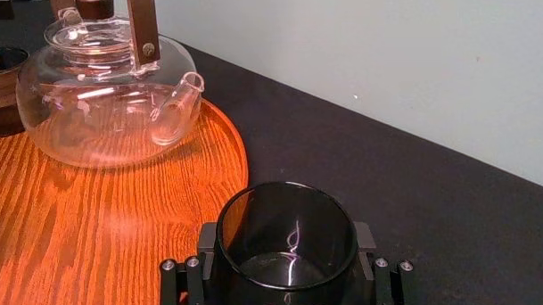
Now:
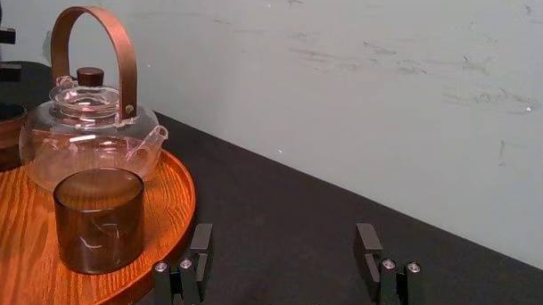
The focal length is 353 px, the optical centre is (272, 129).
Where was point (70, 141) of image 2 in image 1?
[79, 98]
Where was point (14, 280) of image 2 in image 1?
[2, 303]
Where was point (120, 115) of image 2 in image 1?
[137, 58]
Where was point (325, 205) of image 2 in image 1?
[427, 175]
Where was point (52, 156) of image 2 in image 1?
[58, 118]
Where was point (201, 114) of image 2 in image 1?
[252, 51]
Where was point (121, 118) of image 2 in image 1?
[139, 62]
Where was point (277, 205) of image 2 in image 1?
[360, 176]
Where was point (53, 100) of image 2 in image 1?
[50, 42]
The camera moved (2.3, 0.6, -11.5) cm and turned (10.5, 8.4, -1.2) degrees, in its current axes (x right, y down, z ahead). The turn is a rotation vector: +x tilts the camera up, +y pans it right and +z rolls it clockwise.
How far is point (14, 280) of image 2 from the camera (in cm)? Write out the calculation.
In image 1: (2, 303)
Lens distortion: small
Corrected for the turn = (2, 303) rotated by (-10.5, -8.4, 1.2) degrees = (-143, 421)
Disparity in x = -143 - 14 = -157 px
Pixels from centre = -143 - 272 = -415 px
Depth = (focal length · move right - pixels from centre · move ahead) / disparity = (353 · 2.3 - (-415) · (-11.5)) / (-157) = (811.9 - 4772.5) / (-157) = -3960.6 / (-157) = 25.2 cm
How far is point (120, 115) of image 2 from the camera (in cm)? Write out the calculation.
In image 1: (137, 58)
Lens distortion: small
Corrected for the turn = (137, 58) rotated by (-10.5, -8.4, 1.2) degrees = (78, 118)
Disparity in x = 78 - 120 = -42 px
Pixels from centre = 78 - 272 = -194 px
Depth = (focal length · move right - pixels from centre · move ahead) / disparity = (353 · 2.3 - (-194) · (-11.5)) / (-42) = (811.9 - 2231) / (-42) = -1419.1 / (-42) = 33.8 cm
